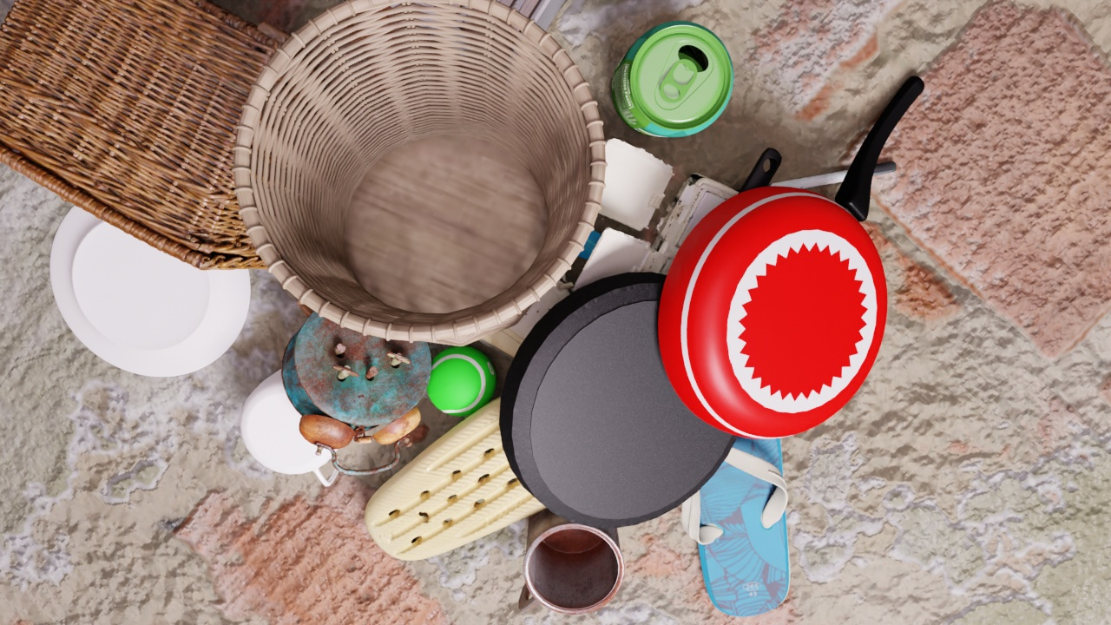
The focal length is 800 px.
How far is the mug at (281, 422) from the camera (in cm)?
74.9
